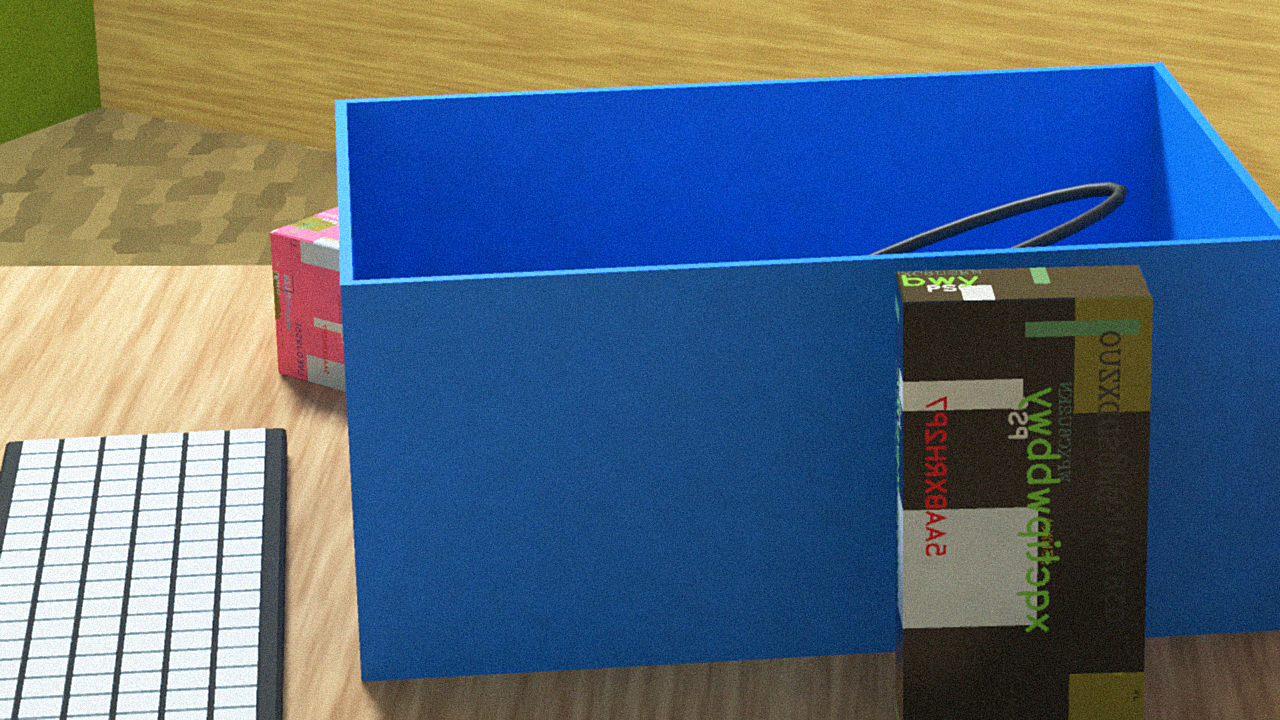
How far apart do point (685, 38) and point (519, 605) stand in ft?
11.037

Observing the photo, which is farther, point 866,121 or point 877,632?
point 866,121

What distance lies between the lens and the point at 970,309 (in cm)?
141.1

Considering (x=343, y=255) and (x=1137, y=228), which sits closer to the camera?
(x=343, y=255)

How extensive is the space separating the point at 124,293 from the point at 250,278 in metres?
0.067

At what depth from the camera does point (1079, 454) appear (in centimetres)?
143.1

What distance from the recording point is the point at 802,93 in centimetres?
175.1

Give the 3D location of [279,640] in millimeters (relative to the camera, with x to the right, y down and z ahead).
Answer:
(-147, 114, 1563)

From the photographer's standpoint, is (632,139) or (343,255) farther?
(632,139)

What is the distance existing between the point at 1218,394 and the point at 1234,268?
5.3 centimetres

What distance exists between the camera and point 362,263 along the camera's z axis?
1762mm

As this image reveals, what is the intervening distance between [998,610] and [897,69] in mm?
3289

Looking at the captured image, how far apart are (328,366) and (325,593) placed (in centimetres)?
25.1

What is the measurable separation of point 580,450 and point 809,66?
3283 millimetres

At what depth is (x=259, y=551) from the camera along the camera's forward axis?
1641 millimetres

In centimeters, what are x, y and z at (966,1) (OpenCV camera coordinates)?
(39.3, -43.2, 462.0)

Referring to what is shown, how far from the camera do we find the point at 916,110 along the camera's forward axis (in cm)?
175.9

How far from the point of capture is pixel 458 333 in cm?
150.7

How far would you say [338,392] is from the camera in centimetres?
187.0

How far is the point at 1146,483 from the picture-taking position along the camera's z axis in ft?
4.709

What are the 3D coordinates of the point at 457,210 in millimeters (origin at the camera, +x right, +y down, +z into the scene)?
(-84, -68, 1757)
